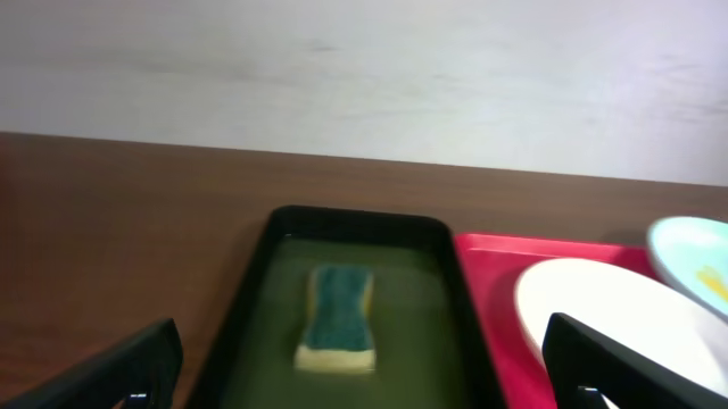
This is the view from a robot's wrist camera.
- Of the right or left border of the picture, which does the white plate at (630, 307) sit away from?
- left
- Suppose a fan blew on the red tray at (496, 256) from the side that faces the centre of the picture. Which way would it get pushed, left or right?
- right
- To centre the white plate at (630, 307) in a zoomed-in view, which direction should the image itself be dragged, left or right?
- left
